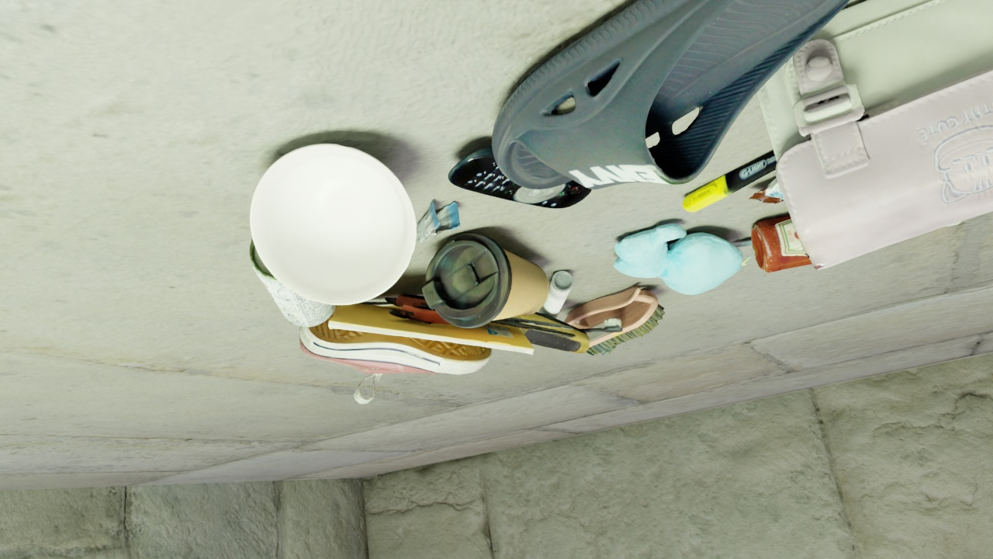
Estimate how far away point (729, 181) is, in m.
0.634
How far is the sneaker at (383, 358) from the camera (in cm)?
88.1
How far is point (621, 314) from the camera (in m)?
0.954
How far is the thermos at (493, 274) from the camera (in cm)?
73.1
